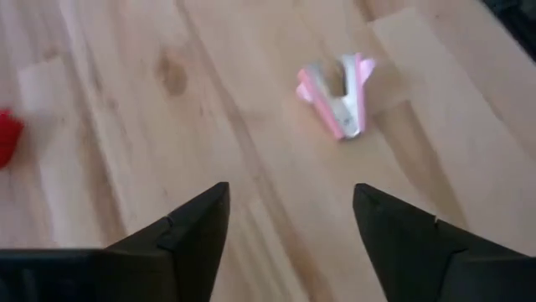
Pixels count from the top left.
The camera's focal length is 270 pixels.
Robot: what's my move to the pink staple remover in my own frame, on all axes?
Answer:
Move the gripper 3.7 cm to the right, 2.1 cm up and 8.5 cm forward.
